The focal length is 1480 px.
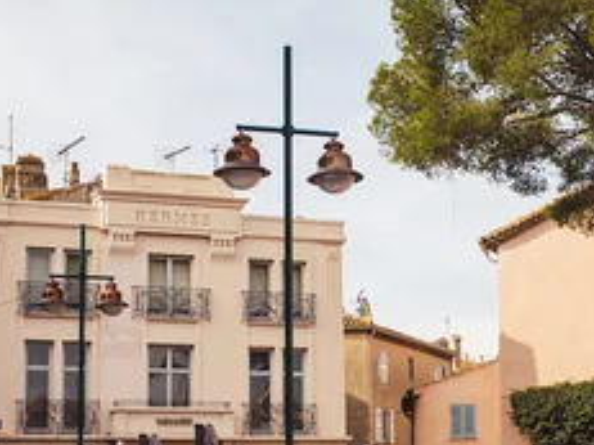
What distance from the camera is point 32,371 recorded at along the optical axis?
4374cm

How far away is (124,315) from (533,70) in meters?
21.6

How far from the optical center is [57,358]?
4371 cm

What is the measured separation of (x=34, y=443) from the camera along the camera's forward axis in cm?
4299

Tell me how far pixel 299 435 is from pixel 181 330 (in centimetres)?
483

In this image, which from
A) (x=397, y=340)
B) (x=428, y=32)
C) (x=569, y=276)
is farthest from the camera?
(x=397, y=340)

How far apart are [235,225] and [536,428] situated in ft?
40.5

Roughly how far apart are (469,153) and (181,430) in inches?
762

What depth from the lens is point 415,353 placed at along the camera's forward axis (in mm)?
62392

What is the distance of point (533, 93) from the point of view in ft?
86.3

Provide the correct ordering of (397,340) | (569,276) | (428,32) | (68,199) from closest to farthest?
(428,32), (569,276), (68,199), (397,340)

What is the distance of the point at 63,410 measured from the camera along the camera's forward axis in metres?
43.5

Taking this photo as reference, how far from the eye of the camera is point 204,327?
45551 mm

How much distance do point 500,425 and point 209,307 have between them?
9.84 m

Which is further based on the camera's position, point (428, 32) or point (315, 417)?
point (315, 417)

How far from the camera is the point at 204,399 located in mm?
45089

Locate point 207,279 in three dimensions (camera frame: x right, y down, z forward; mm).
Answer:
(-2763, 1752, 45963)

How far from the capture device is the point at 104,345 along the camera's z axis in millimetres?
44318

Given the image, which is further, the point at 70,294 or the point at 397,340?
the point at 397,340

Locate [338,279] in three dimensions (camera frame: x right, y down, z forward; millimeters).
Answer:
(1293, 1779, 46652)

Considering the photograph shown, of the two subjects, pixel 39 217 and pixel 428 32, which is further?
pixel 39 217

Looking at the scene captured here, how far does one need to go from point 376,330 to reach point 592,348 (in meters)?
20.2

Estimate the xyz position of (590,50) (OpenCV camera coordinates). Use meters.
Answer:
(5.21, -3.06, 26.41)
